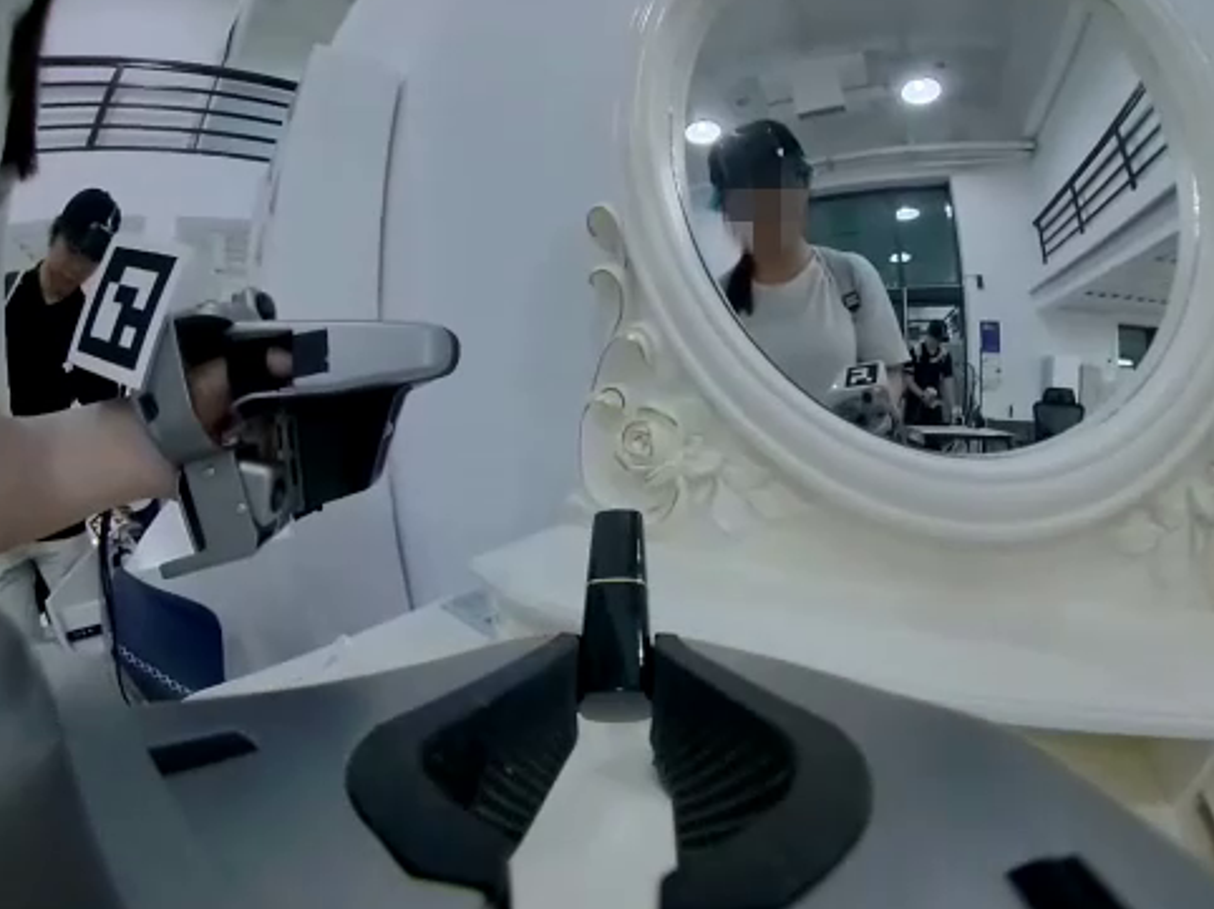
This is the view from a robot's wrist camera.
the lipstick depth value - 4.5 in.
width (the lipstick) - 0.8 in.
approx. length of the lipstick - 2.6 in.
